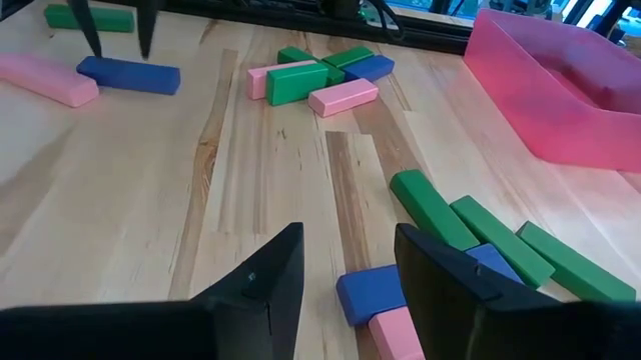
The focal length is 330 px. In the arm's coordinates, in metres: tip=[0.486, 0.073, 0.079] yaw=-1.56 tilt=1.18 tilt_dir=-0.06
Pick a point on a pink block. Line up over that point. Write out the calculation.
Pink block: at (393, 330)
Spot straight below the gripper: (320, 336)
Error right in the image ≈ 0.034 m
Error up in the image ≈ 0.001 m
Image right, in the arm's axes = (cos(yaw), sin(yaw)) = (cos(-1.56), sin(-1.56)) = (0.011, -1.000)
Image up, in the arm's axes = (-sin(yaw), cos(yaw)) = (1.000, 0.011)
Move = error right · image right + error up · image up = 0.034 · (0.011, -1.000) + 0.001 · (1.000, 0.011) = (0.001, -0.034) m
New position = tip + move = (0.486, 0.073) + (0.001, -0.034) = (0.487, 0.039) m
Length of the move = √(0.001² + (-0.034)²) = 0.034 m
Lined up before the move (within 0.02 m)? 0.034 ≥ 0.02, so no
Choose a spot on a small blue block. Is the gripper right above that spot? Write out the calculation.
Small blue block: at (368, 288)
Spot straight below the gripper: (320, 336)
Error right in the image ≈ 0.023 m
Error up in the image ≈ 0.022 m
Image right, in the arm's axes = (cos(yaw), sin(yaw)) = (cos(-1.56), sin(-1.56)) = (0.011, -1.000)
Image up, in the arm's axes = (-sin(yaw), cos(yaw)) = (1.000, 0.011)
Move = error right · image right + error up · image up = 0.023 · (0.011, -1.000) + 0.022 · (1.000, 0.011) = (0.022, -0.023) m
New position = tip + move = (0.486, 0.073) + (0.022, -0.023) = (0.508, 0.050) m
Length of the move = √(0.022² + (-0.023)²) = 0.032 m
Lined up (within 0.02 m)? 0.032 ≥ 0.02, so no
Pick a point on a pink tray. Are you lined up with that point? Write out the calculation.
Pink tray: at (559, 94)
Spot straight below the gripper: (320, 336)
Error right in the image ≈ 0.208 m
Error up in the image ≈ 0.206 m
Image right, in the arm's axes = (cos(yaw), sin(yaw)) = (cos(-1.56), sin(-1.56)) = (0.011, -1.000)
Image up, in the arm's axes = (-sin(yaw), cos(yaw)) = (1.000, 0.011)
Move = error right · image right + error up · image up = 0.208 · (0.011, -1.000) + 0.206 · (1.000, 0.011) = (0.208, -0.206) m
New position = tip + move = (0.486, 0.073) + (0.208, -0.206) = (0.694, -0.133) m
Length of the move = √(0.208² + (-0.206)²) = 0.293 m
Lined up (within 0.02 m)? 0.293 ≥ 0.02, so no
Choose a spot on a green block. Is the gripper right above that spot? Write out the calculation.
Green block: at (593, 284)
Spot straight below the gripper: (320, 336)
Error right in the image ≈ 0.174 m
Error up in the image ≈ 0.040 m
Image right, in the arm's axes = (cos(yaw), sin(yaw)) = (cos(-1.56), sin(-1.56)) = (0.011, -1.000)
Image up, in the arm's axes = (-sin(yaw), cos(yaw)) = (1.000, 0.011)
Move = error right · image right + error up · image up = 0.174 · (0.011, -1.000) + 0.040 · (1.000, 0.011) = (0.042, -0.174) m
New position = tip + move = (0.486, 0.073) + (0.042, -0.174) = (0.528, -0.101) m
Length of the move = √(0.042² + (-0.174)²) = 0.179 m
Lined up (within 0.02 m)? 0.179 ≥ 0.02, so no
